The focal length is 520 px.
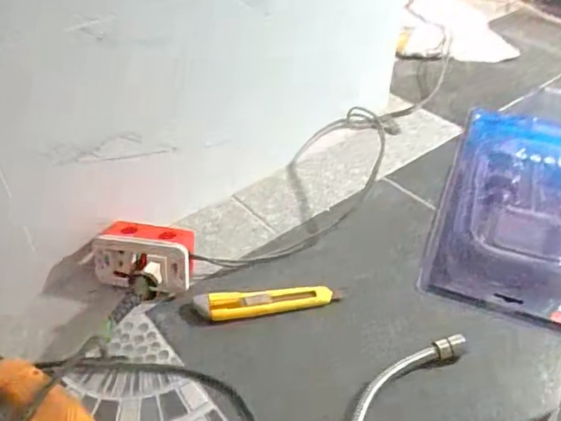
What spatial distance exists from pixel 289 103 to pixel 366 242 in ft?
0.780

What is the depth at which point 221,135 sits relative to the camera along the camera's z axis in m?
0.774

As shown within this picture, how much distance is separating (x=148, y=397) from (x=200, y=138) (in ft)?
1.311

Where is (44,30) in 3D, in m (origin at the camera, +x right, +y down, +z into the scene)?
(-0.258, -0.197, 0.553)

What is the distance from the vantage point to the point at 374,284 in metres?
0.609

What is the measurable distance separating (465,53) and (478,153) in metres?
0.412

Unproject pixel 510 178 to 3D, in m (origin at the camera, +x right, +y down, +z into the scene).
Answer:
(0.307, -0.043, 0.715)

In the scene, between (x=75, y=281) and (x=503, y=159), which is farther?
(x=503, y=159)

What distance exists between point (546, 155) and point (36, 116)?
73.7 centimetres

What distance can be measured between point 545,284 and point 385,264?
0.562 ft

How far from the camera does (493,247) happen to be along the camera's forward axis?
2.073 ft

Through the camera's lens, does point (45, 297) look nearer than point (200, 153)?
Yes

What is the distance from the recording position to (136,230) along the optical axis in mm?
587

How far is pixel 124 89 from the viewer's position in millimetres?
662

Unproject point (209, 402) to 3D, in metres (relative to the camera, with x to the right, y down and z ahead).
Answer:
(-0.068, 0.184, 0.495)

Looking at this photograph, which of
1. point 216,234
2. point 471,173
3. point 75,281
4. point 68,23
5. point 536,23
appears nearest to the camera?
point 68,23

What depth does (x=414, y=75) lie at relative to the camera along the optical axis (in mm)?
1036

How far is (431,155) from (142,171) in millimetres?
455

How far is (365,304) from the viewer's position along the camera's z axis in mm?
590

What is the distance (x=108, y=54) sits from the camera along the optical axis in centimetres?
59.7

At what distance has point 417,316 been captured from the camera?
58.3 centimetres

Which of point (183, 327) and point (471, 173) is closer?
point (183, 327)

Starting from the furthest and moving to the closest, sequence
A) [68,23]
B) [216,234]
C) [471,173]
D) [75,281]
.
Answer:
1. [471,173]
2. [216,234]
3. [75,281]
4. [68,23]
